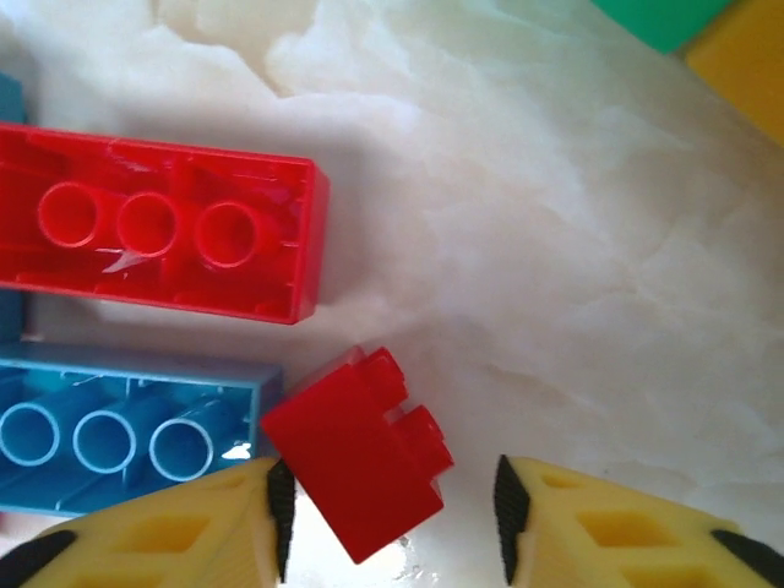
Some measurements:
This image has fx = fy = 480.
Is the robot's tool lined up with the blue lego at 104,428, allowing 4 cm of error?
No.
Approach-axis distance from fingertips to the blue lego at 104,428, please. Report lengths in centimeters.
1.1
